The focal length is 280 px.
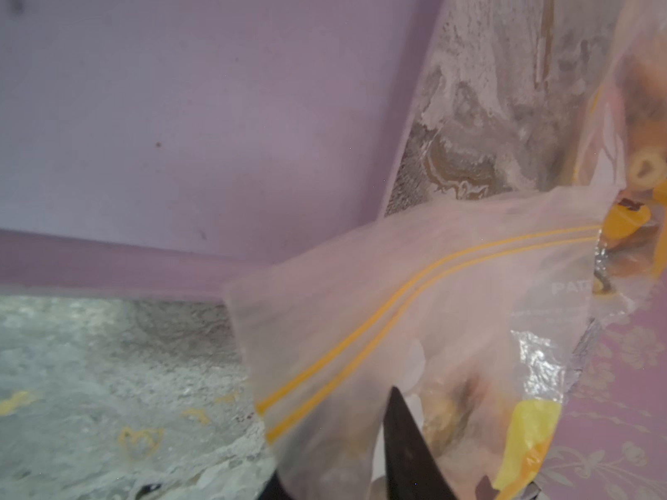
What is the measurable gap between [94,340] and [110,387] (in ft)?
0.06

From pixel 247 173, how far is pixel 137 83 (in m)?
0.03

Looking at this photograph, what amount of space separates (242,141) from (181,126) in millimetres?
17

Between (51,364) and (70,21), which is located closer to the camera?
(70,21)

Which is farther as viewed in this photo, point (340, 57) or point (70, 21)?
point (340, 57)

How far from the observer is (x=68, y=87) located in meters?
0.07

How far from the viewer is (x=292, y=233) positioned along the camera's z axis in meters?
0.11

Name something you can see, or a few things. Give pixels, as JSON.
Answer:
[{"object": "see-through zip bag", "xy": [428, 311]}]

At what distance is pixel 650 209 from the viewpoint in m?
0.17

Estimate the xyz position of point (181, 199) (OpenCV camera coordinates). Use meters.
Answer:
(-0.045, -0.014, 0.087)

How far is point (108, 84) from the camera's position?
73 mm

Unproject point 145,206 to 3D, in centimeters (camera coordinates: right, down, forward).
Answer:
(-5.3, -1.2, 8.4)

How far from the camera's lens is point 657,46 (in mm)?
167

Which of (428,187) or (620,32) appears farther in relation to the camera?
(620,32)

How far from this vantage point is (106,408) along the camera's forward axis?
0.330 ft

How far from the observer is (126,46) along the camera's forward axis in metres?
0.07

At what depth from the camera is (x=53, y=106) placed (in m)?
0.07

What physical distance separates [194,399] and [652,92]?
0.31 metres
